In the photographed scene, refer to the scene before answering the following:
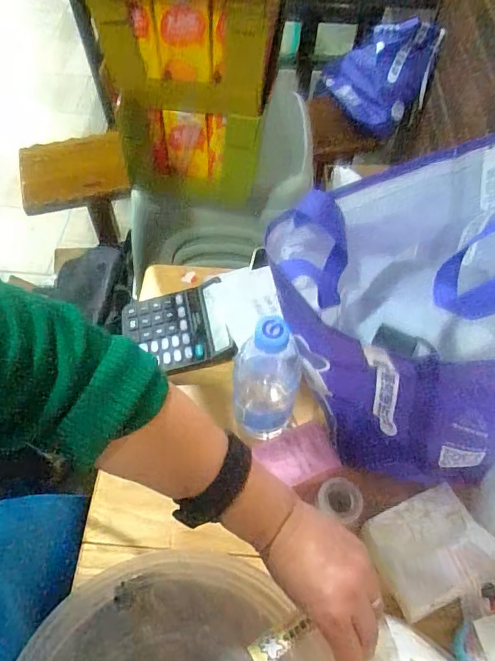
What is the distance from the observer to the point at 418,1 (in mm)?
1297

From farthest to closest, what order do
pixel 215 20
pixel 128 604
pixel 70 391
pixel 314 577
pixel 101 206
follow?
1. pixel 101 206
2. pixel 215 20
3. pixel 128 604
4. pixel 314 577
5. pixel 70 391

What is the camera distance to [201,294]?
2.066 feet

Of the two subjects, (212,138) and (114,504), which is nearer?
(114,504)

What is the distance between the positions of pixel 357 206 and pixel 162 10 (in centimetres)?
28.7

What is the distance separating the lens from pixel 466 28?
114.2 centimetres

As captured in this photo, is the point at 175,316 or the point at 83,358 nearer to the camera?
the point at 83,358

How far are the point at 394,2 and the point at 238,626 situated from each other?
160.5cm

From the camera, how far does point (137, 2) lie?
0.48 metres

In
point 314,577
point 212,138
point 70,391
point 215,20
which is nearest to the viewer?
point 70,391

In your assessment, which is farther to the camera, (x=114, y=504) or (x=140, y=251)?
(x=140, y=251)

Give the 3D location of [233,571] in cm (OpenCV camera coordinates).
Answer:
(-1.2, 21.6, 43.3)

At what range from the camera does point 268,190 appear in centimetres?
68.9

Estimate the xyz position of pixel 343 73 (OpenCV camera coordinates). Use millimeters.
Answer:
(264, -708, 1296)

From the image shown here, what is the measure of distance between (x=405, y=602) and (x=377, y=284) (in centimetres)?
36.6

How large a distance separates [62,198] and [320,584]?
1077 millimetres

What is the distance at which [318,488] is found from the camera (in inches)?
19.46

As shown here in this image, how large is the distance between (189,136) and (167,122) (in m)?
0.03

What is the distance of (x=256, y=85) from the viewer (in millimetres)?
516

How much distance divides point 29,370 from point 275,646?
0.31 m

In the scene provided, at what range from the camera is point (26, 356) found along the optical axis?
0.26 m

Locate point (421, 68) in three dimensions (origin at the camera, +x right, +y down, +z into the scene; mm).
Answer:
(450, -682, 1223)

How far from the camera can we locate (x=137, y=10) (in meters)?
0.48
